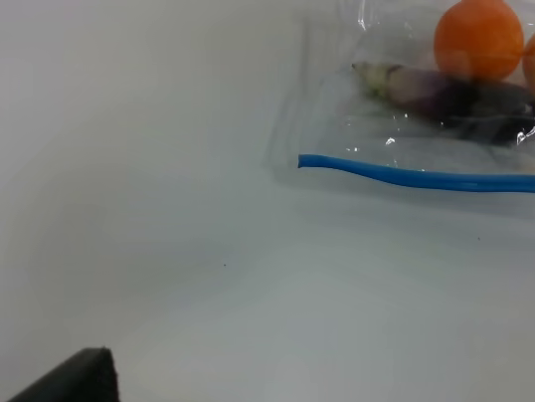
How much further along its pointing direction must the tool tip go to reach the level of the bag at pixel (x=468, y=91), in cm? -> roughly 40.9 centimetres
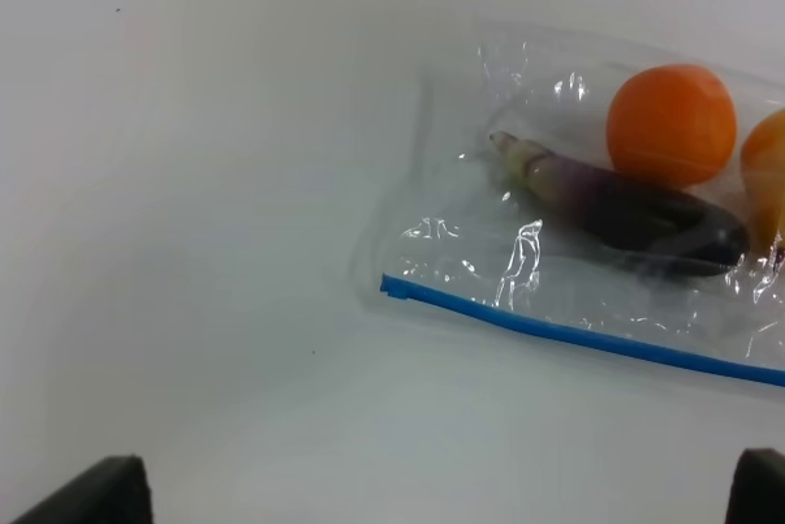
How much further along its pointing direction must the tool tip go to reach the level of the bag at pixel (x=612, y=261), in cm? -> roughly 33.0 centimetres
